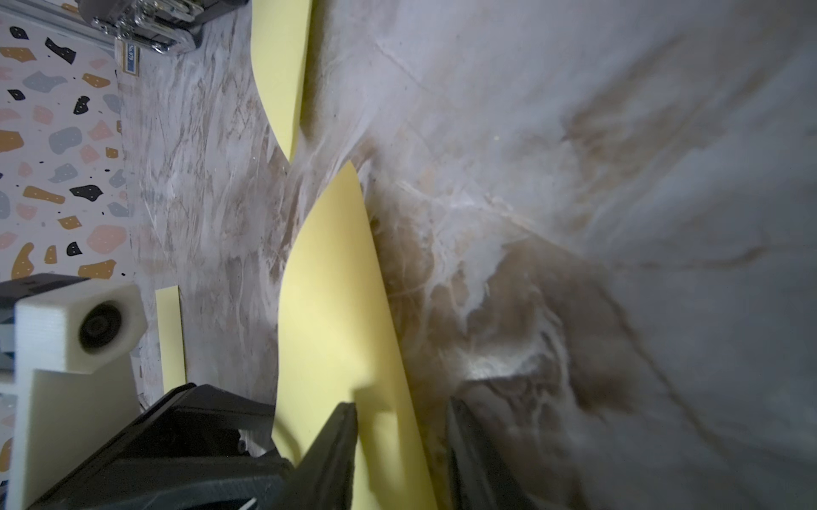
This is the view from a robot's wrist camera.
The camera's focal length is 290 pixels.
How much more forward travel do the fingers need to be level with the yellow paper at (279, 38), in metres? roughly 0.103 metres
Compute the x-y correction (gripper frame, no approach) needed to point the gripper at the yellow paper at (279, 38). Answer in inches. 2.4 inches to the left, then 4.4 inches up
